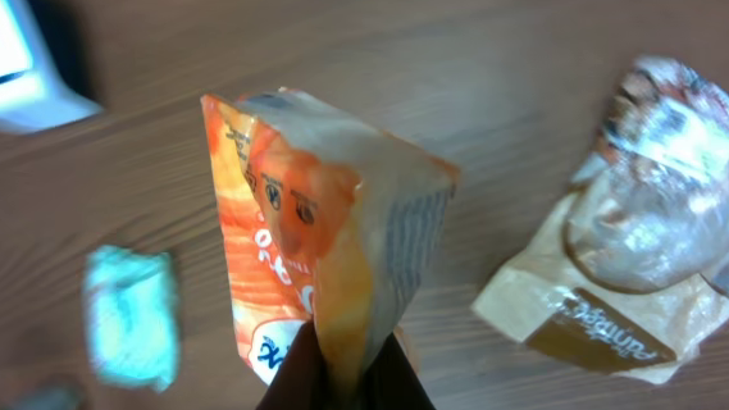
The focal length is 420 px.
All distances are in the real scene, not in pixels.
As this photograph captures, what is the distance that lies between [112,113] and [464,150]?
13.20 inches

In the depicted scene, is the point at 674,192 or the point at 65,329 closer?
the point at 674,192

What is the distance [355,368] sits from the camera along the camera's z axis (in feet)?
0.239

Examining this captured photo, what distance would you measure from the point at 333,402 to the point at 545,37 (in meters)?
0.328

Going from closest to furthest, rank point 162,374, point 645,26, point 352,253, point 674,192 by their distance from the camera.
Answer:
point 352,253
point 674,192
point 645,26
point 162,374

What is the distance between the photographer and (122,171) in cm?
39.8

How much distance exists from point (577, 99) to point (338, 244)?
31.4 centimetres

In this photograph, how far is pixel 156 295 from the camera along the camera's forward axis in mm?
374

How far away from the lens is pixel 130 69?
390 mm

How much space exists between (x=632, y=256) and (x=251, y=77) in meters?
0.331

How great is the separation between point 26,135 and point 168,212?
18.3 centimetres

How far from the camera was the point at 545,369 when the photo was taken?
0.333 m

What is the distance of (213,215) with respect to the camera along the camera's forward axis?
0.382 metres

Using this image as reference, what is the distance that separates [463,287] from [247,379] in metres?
0.215

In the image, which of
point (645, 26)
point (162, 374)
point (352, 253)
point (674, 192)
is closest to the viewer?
point (352, 253)

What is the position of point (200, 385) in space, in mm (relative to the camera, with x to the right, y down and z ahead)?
(-156, 171, 395)

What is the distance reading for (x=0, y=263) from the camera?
43.3 centimetres

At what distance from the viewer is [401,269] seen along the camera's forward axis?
7.4 centimetres

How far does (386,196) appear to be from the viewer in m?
0.065

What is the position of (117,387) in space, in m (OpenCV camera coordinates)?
(-0.247, 0.183, 0.413)

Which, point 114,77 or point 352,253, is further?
point 114,77

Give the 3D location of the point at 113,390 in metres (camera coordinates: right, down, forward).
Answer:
(-0.252, 0.186, 0.414)
